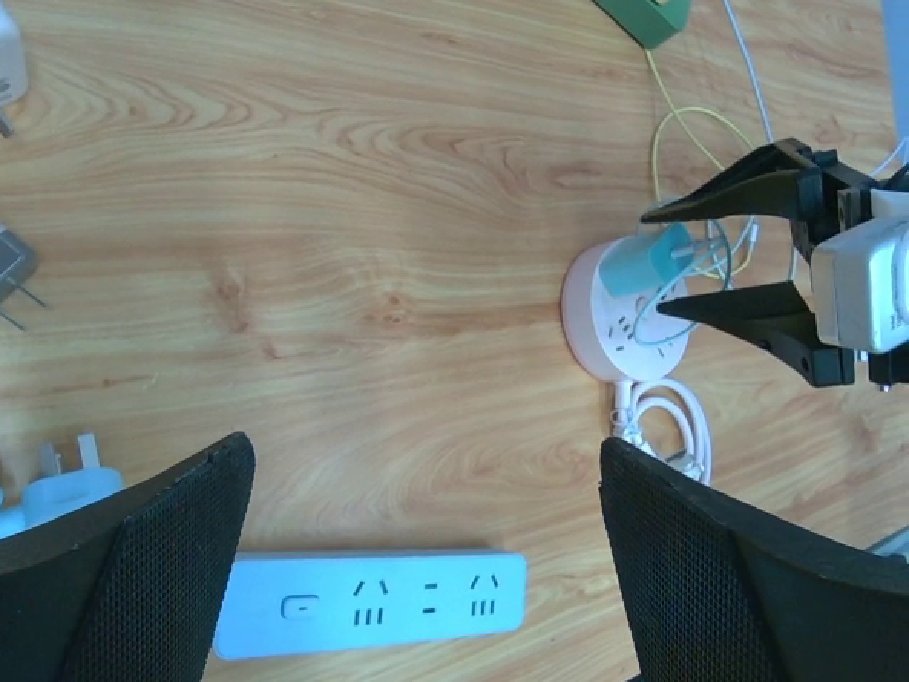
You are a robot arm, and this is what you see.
- If a horizontal line sweeps up the photo from its bottom edge, which would it touch first, the socket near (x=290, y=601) or the plug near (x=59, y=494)?
- the socket
- Which way, right or left, would the plug travel in the picture if someone kicked it straight at the socket?
- right
- If the gripper visits the socket and then comes home, is the outward part of the trip rightward as seen from the wrist camera?
- no
- Does moving the plug to the image centre require decreasing its x-coordinate?
- no
